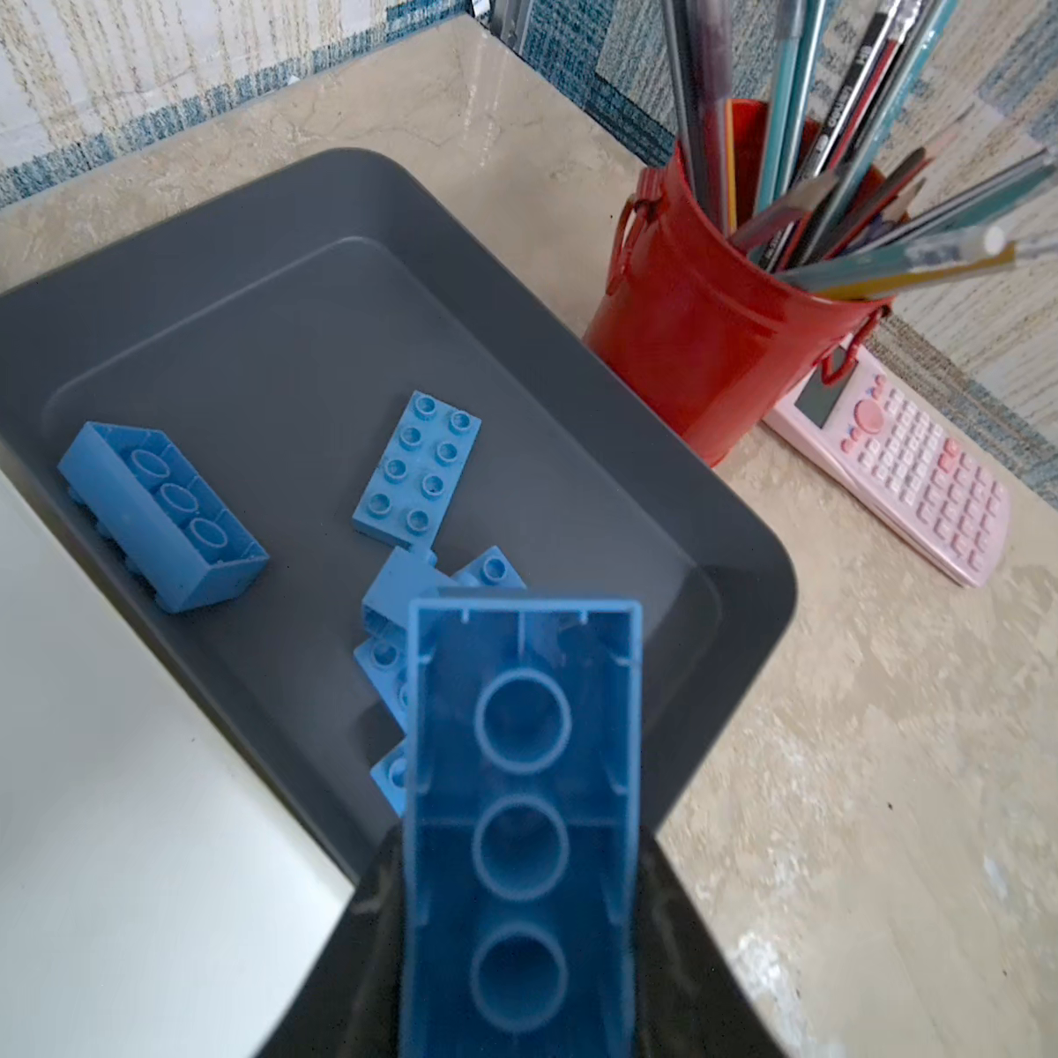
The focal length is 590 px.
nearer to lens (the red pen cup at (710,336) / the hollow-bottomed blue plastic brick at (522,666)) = hollow-bottomed blue plastic brick
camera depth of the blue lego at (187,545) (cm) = 18.5
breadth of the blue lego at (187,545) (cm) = 3.6
